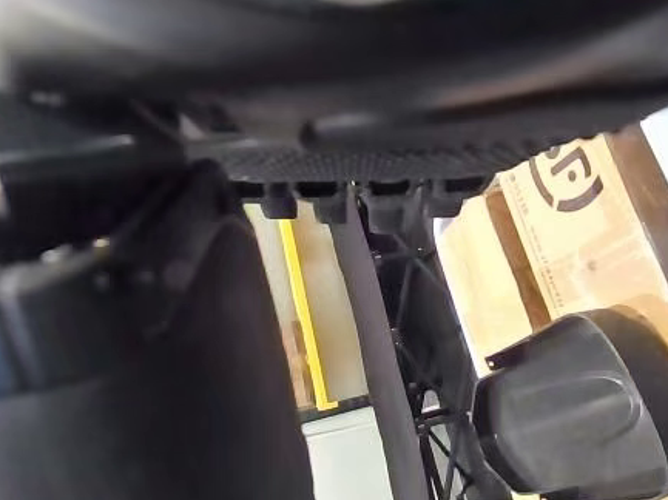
I want to know how far point 215,156 is from the camera.
~2.4 inches
Quick one: depth of point 246,43?
~1.8 inches
Is point 489,33 farther from the camera than point 503,168? Yes or no?
No
If I'm looking through this camera, how far away is point 529,187?
~16.4 inches
camera to point 630,448 distance pls
~13.1 inches
What's the distance from my viewpoint to point 426,82?
~2.0 inches
Point 630,448 from point 246,43, distance?
~15.5 inches
